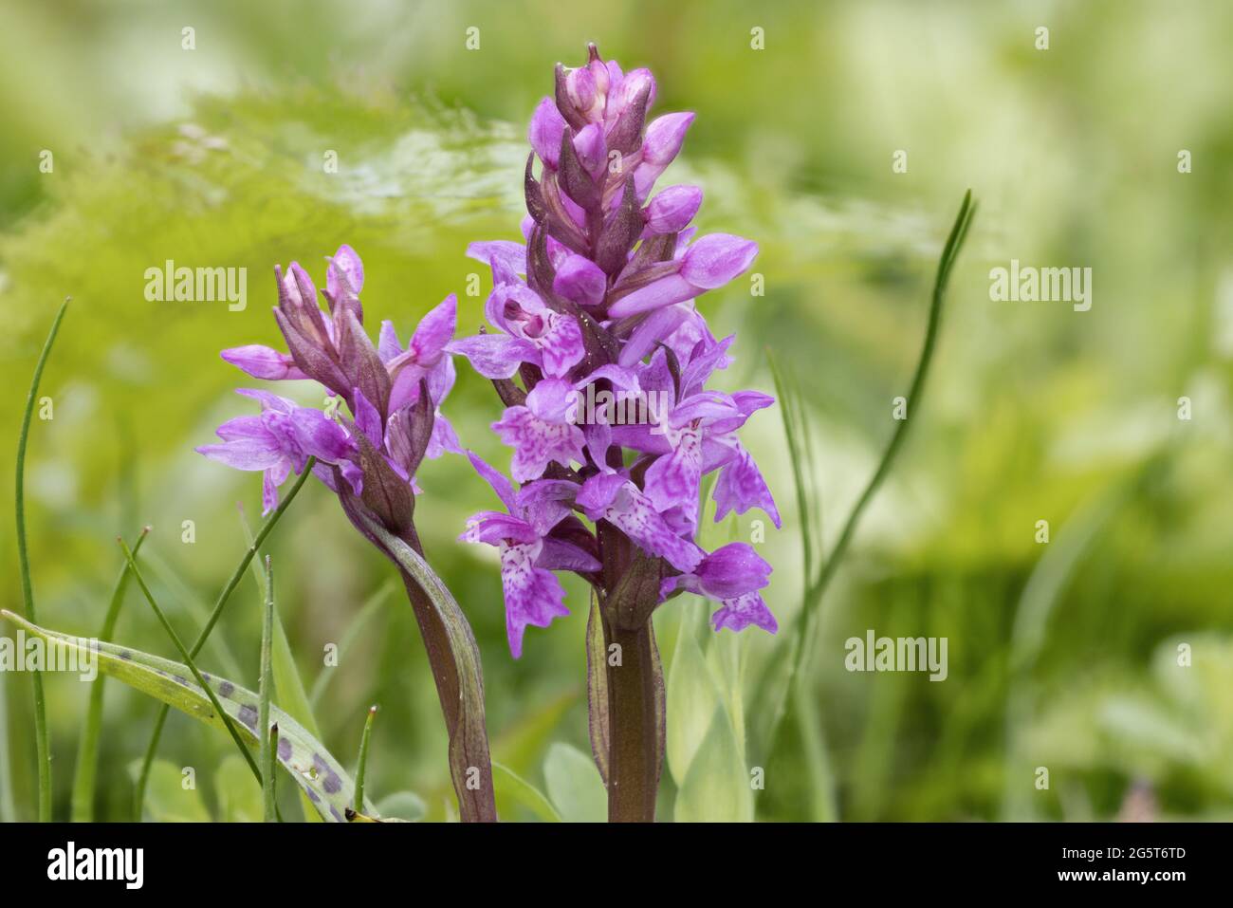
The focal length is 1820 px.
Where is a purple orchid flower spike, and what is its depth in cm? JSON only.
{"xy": [615, 398], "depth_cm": 22.0}
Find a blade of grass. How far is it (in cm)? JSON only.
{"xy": [872, 486], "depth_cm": 28.7}
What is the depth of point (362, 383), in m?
0.22
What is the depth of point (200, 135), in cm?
31.6
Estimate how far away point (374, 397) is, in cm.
21.9
